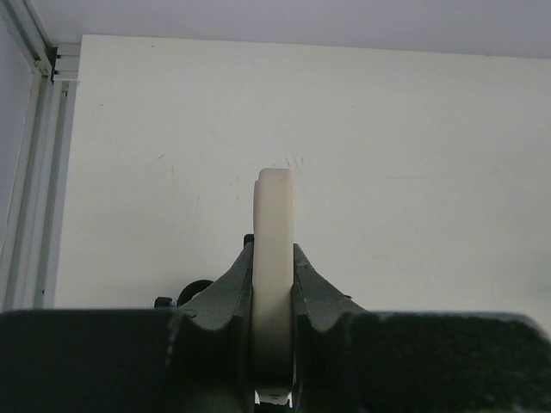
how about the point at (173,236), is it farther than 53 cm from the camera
no
